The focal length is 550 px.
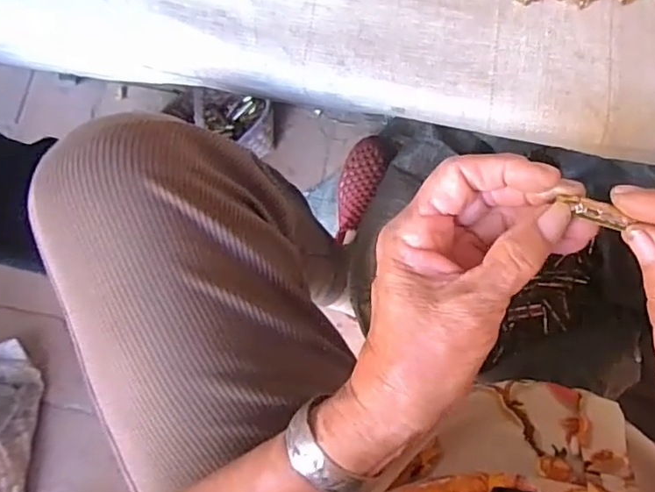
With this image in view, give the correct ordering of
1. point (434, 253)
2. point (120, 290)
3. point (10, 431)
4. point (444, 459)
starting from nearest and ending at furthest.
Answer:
1. point (434, 253)
2. point (444, 459)
3. point (120, 290)
4. point (10, 431)

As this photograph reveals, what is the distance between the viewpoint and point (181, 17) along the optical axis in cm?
39.5

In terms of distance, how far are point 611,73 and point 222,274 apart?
0.286 meters

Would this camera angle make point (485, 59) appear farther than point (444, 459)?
Yes

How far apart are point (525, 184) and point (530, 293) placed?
1.323 ft

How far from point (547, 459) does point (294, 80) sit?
0.289 meters

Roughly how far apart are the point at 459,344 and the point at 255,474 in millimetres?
117

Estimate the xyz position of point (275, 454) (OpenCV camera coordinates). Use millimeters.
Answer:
(-21, 97, 276)

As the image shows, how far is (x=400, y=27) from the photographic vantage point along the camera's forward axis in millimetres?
370

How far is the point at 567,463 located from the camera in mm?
302

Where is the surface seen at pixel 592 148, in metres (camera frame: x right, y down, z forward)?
(0.181, -0.066, 0.347)

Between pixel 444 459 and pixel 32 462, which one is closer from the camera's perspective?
pixel 444 459

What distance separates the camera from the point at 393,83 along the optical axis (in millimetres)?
367

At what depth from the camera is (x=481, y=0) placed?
0.364 m

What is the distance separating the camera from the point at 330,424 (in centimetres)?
26.6

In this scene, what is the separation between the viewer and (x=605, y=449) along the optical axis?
30.8cm

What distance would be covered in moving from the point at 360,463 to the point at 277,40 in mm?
275

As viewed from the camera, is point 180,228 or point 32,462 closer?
point 180,228

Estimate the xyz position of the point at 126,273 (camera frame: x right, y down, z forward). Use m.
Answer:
(-0.111, 0.014, 0.345)

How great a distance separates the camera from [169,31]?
39.6cm

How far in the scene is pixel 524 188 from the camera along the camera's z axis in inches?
9.18

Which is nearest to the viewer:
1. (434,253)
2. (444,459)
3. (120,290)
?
(434,253)

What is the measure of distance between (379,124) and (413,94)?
0.419 metres
